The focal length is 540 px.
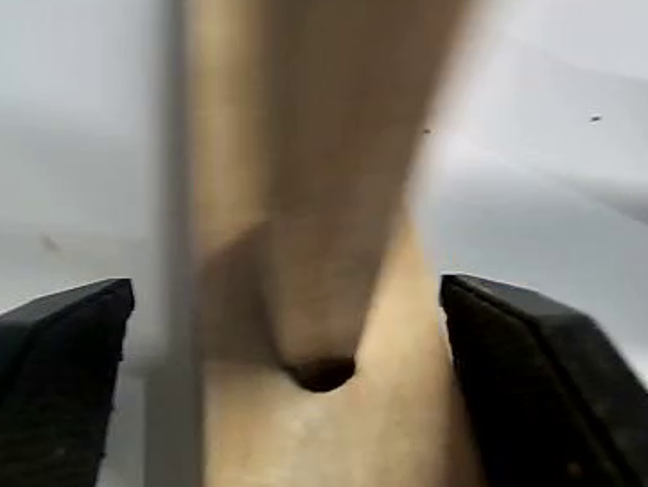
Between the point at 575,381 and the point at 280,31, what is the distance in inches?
1.98

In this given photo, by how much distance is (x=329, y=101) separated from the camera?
0.041 metres

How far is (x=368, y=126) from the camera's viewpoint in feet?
0.142

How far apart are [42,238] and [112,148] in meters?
0.026

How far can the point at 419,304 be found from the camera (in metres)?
0.095

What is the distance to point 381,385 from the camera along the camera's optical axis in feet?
0.290

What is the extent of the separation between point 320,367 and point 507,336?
2.7 centimetres

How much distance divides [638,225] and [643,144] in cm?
2.5

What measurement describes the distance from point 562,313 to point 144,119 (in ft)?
0.318

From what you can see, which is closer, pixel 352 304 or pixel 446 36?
pixel 446 36

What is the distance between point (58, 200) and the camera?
0.368 ft

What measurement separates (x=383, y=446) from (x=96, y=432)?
45mm

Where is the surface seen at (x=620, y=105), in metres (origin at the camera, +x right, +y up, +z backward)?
(0.078, 0.037, -0.155)

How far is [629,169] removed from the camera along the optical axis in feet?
0.476

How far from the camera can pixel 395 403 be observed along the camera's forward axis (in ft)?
0.286

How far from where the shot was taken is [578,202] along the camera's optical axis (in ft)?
0.452

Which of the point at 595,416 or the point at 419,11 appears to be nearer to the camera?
the point at 419,11

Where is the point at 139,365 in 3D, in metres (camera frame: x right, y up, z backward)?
(-0.036, -0.024, -0.103)

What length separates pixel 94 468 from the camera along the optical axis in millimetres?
82

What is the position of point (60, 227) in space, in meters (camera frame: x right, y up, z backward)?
(-0.055, 0.003, -0.109)
